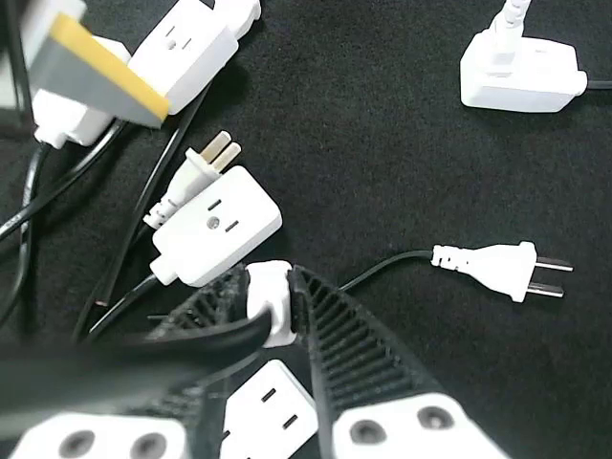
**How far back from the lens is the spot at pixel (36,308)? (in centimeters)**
18.7 centimeters

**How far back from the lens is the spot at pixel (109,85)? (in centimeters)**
15.4 centimeters

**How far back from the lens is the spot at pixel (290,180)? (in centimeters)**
20.1 centimeters

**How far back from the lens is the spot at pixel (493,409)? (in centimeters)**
17.2 centimeters

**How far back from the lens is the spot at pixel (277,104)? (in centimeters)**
21.3 centimeters

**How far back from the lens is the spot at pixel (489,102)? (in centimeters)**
20.4 centimeters

